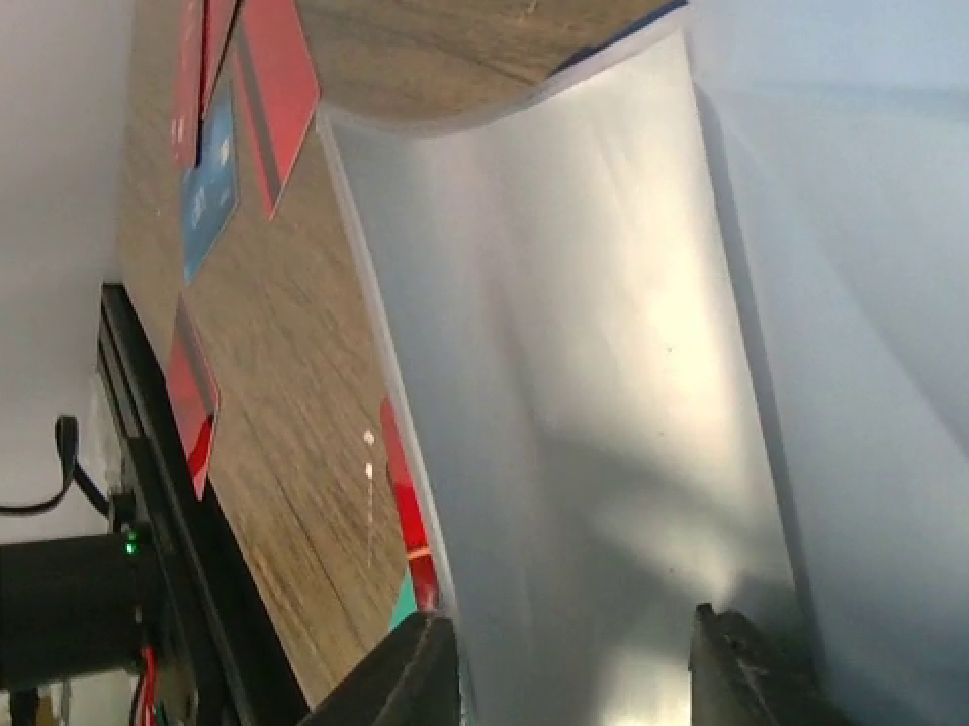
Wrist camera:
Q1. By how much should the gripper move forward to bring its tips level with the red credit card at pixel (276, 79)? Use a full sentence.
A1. Ignoring sideways offset, the red credit card at pixel (276, 79) is ahead of the fingertips along the tool axis by 7.7 in.

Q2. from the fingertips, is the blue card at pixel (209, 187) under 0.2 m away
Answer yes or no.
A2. no

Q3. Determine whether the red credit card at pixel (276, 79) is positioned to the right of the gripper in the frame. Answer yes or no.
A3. no

